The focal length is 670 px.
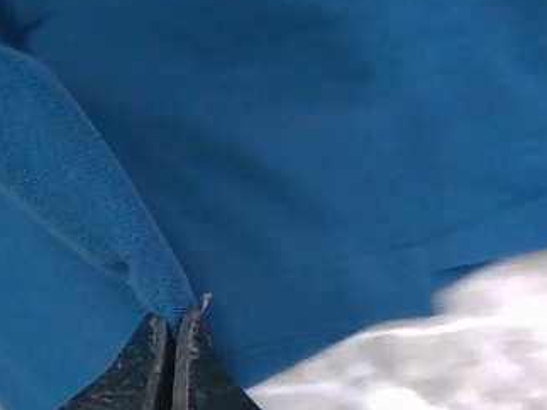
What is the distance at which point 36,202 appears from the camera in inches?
6.40

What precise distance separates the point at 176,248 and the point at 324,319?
60 mm

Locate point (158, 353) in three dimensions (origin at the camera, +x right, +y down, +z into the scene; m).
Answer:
(-0.020, 0.026, 0.114)

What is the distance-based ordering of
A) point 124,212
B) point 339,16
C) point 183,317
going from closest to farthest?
1. point 183,317
2. point 124,212
3. point 339,16

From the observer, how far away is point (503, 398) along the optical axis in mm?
254

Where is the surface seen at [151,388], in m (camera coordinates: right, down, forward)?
(-0.018, 0.027, 0.096)

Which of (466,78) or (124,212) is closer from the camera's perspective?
(124,212)

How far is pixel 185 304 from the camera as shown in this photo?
0.154 meters

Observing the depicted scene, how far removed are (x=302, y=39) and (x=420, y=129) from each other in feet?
0.171

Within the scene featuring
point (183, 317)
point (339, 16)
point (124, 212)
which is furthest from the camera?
point (339, 16)

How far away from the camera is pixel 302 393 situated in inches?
9.95

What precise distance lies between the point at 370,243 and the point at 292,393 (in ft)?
0.212

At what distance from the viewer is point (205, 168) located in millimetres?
240

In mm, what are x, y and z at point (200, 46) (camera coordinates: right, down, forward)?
(-26, -56, 240)

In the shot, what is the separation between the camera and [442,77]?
24.1 cm

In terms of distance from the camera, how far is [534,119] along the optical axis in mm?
243

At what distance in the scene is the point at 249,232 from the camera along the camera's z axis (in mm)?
242

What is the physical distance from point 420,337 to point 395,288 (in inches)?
0.87

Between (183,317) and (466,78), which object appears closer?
(183,317)

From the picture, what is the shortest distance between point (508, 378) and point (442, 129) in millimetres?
96

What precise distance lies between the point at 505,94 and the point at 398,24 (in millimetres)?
44

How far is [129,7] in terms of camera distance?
237 millimetres

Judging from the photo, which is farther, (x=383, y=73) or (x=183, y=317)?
(x=383, y=73)
